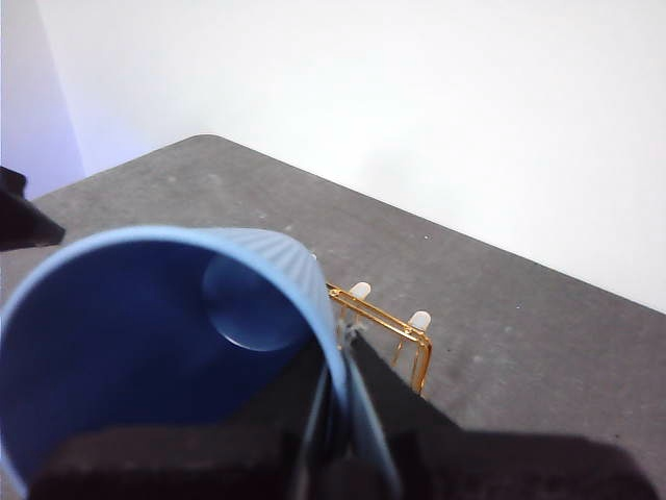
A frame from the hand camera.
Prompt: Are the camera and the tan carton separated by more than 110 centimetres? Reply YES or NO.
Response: Not found

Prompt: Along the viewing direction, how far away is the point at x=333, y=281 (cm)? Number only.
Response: 76.1

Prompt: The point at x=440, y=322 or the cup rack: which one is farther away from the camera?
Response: point at x=440, y=322

